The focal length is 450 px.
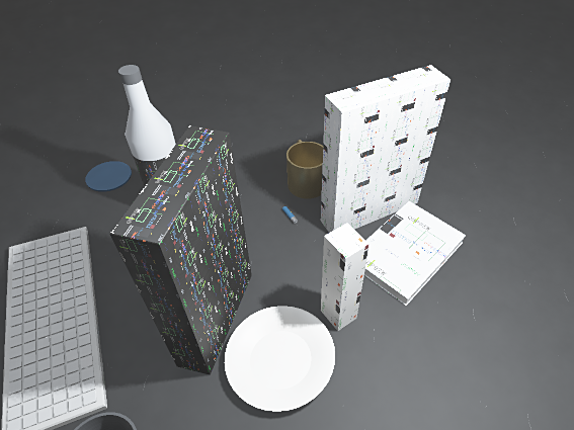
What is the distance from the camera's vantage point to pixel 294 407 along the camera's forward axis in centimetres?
62.7

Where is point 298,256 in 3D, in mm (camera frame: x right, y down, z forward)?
(22, 77, 827)

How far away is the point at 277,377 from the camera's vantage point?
0.672 metres

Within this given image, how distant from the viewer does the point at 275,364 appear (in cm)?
68.6

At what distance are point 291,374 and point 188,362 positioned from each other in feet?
0.497

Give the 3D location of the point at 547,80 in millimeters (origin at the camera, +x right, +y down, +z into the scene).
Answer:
(743, -385, 1214)

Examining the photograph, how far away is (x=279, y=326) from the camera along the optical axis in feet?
2.380

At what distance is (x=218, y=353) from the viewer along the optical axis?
0.701 m

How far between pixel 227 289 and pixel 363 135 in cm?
31.8

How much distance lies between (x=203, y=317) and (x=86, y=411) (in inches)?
8.53

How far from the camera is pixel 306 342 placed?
708 mm

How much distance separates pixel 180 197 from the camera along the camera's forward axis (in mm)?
492

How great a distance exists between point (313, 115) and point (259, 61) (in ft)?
1.012

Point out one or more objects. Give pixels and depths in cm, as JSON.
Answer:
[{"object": "coaster", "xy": [108, 176], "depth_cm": 98.3}, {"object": "keyboard", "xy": [51, 338], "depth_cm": 72.2}, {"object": "plate", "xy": [279, 358], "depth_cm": 69.2}]

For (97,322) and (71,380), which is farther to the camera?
(97,322)

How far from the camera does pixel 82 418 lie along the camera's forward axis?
2.140 ft
